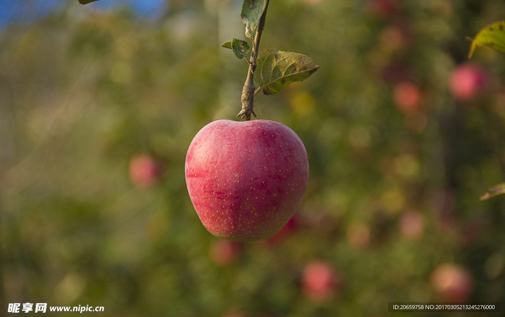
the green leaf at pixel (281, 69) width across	0.9 in
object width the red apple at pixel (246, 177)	3.1 in
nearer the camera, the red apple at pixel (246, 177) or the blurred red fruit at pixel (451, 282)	The red apple
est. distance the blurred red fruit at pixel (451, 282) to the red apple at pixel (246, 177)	29.3 in
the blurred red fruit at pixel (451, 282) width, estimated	3.2 in
